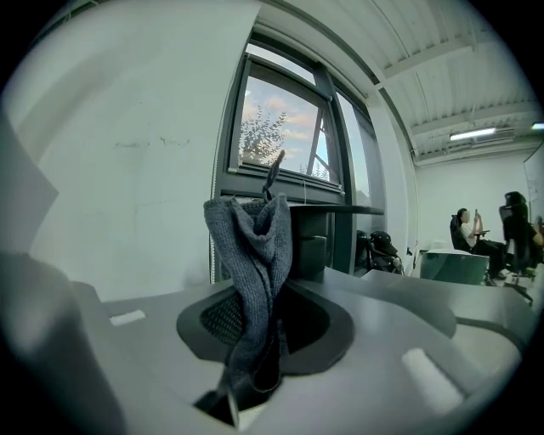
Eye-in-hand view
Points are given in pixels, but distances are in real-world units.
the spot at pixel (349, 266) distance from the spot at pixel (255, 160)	0.843 m
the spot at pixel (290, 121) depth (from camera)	0.657 m
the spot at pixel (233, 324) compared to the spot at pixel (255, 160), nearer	the spot at pixel (233, 324)
